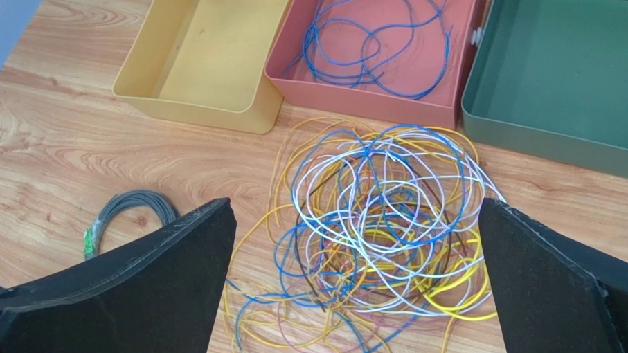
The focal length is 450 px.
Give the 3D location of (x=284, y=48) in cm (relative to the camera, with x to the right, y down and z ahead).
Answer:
(-3.0, -13.9, 48.2)

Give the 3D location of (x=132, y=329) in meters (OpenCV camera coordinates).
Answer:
(-0.034, 0.029, 0.089)

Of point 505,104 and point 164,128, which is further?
point 164,128

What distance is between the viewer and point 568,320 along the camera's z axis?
0.082 meters

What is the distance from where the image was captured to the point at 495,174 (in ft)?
1.341

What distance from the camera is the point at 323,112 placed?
0.489 metres

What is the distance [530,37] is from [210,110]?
341 millimetres

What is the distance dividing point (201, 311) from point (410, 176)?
0.337m

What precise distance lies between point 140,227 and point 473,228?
0.357m

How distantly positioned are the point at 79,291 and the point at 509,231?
3.88 inches

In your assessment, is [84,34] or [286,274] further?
[84,34]

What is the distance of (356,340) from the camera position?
1.320ft

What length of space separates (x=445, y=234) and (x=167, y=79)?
1.315ft

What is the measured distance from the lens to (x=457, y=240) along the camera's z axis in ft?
1.310

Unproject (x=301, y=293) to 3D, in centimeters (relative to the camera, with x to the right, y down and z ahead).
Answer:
(-1.0, 10.9, 42.4)

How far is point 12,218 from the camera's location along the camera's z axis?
582mm

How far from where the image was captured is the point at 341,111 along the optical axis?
1.553 feet

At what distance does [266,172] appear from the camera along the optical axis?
0.488m

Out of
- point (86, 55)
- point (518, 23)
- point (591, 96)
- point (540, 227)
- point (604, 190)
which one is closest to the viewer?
point (540, 227)

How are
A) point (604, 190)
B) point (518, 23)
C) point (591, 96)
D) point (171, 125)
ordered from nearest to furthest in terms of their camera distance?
point (604, 190) → point (591, 96) → point (518, 23) → point (171, 125)

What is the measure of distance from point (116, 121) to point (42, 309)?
56.3 cm

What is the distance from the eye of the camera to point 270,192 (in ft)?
1.564

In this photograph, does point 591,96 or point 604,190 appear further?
point 591,96
